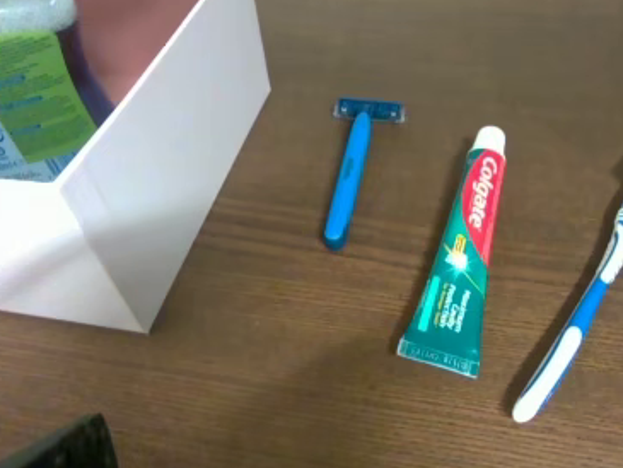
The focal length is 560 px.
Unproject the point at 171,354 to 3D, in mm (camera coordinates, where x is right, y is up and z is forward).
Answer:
(-60, -53, 250)

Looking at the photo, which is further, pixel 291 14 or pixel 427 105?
pixel 291 14

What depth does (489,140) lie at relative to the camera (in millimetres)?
290

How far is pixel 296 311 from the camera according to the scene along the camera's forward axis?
25.7cm

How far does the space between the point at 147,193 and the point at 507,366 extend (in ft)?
0.555

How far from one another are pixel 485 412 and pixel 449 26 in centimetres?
30.5

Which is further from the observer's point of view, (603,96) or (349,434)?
(603,96)

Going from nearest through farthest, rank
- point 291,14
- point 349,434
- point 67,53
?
point 349,434, point 67,53, point 291,14

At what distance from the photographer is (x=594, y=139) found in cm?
31.4

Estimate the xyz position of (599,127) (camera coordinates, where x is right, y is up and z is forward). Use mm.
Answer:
(177, 66, 321)

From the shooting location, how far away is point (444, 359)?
8.86 inches

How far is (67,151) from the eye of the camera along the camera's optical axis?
10.91 inches

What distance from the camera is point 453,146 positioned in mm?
322

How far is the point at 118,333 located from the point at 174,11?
0.646 ft

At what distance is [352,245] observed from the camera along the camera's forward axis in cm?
28.0

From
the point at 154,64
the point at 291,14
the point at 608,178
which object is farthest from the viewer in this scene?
the point at 291,14

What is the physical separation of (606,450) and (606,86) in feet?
0.812

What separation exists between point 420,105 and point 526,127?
2.68 inches

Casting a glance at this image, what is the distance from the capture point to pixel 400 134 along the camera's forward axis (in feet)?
1.095

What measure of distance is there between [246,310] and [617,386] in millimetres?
164

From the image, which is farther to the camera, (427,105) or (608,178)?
(427,105)

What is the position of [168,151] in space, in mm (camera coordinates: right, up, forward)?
(-62, 37, 256)

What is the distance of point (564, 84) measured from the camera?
0.351 metres
